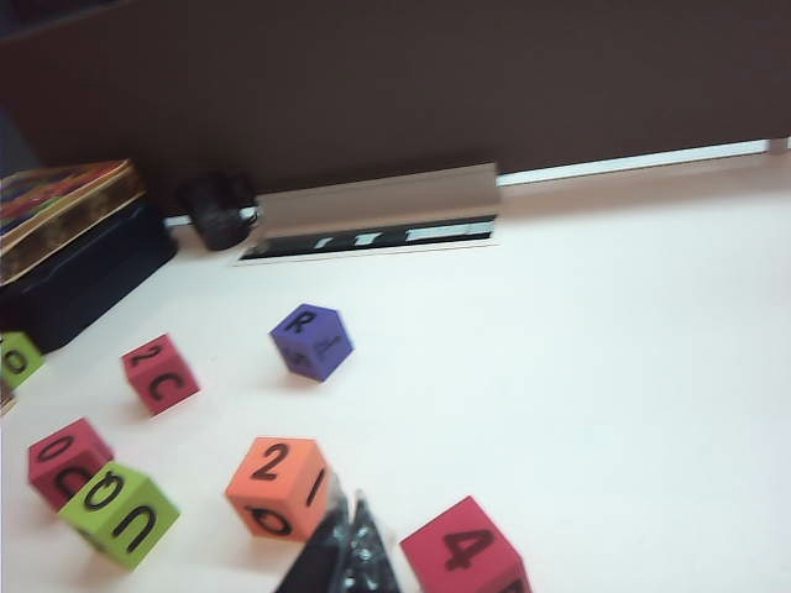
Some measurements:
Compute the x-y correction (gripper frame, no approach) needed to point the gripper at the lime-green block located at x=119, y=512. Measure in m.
Move 0.198 meters left and 0.263 meters down.
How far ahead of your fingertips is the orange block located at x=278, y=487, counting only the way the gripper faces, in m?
Approximately 0.192 meters.
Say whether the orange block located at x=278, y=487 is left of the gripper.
yes
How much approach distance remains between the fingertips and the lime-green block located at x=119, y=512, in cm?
Estimated 19.7 centimeters.
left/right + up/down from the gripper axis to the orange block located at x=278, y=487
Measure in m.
Move 0.079 meters left and 0.227 meters down.
